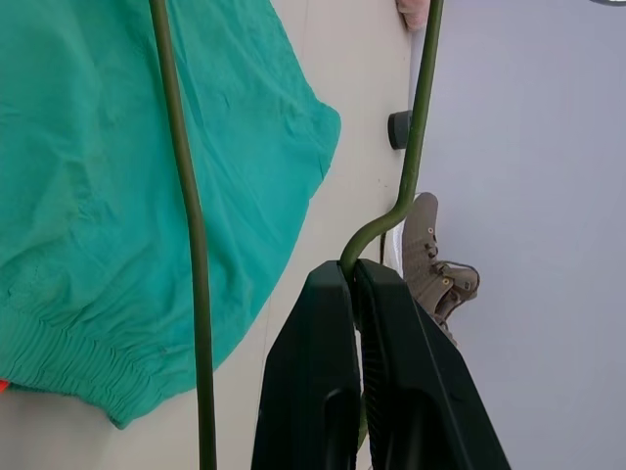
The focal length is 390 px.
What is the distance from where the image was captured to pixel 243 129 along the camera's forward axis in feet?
0.97

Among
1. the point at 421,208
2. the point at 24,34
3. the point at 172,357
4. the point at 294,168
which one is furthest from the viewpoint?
the point at 421,208

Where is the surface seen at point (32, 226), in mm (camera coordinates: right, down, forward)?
(-115, -3, 159)

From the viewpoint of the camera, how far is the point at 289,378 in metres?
0.06

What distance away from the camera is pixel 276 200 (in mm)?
334

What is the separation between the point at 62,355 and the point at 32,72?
122 mm

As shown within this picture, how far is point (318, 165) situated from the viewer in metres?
0.40

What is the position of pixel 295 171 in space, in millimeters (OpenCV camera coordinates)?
(-12, -58, 365)

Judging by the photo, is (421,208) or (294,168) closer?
(294,168)

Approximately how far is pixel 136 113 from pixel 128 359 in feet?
0.43

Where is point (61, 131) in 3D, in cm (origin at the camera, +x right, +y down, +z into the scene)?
(-10.9, -4.5, 16.9)

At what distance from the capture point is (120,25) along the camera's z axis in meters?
0.20

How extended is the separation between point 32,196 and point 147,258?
0.219ft

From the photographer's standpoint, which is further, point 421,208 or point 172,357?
point 421,208

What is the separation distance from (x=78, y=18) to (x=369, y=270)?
0.623ft

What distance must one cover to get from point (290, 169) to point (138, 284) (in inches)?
7.39

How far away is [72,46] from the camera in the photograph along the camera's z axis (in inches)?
6.94

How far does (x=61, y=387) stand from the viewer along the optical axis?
6.76 inches

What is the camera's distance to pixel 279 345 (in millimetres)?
71

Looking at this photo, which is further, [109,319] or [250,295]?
[250,295]

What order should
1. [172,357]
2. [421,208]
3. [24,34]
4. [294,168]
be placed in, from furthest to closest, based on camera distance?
[421,208] → [294,168] → [172,357] → [24,34]

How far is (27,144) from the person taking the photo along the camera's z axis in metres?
0.16

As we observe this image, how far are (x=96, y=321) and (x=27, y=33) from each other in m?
0.13
